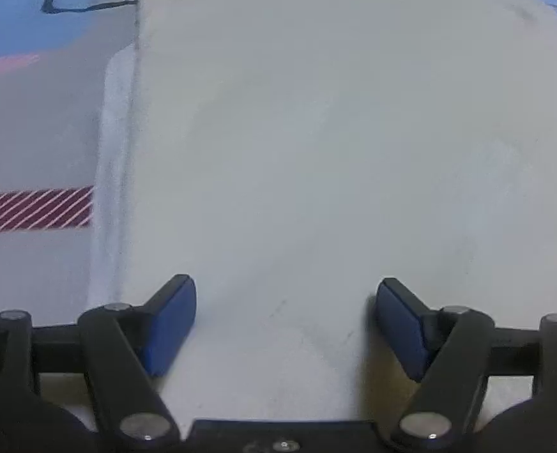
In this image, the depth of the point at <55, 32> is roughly 10.7 inches.
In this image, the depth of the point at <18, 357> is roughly 3.1 inches.
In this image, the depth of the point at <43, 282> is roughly 6.0 inches.
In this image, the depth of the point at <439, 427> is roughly 2.5 inches.
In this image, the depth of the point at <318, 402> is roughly 5.0 inches.
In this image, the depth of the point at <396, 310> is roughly 5.0 inches.
